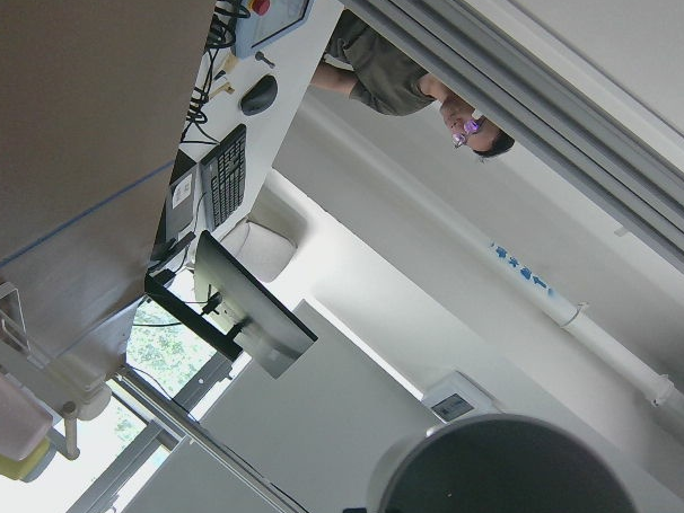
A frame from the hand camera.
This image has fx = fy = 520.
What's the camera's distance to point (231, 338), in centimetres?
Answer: I'd say 126.0 cm.
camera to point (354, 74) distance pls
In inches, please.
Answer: It's 73.5 in away.
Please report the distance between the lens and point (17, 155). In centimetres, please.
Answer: I'd estimate 49.3 cm.
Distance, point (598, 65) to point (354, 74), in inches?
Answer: The distance is about 41.9 in.
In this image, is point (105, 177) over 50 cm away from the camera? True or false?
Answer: true
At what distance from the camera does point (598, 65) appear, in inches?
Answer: The depth is 85.5 in.
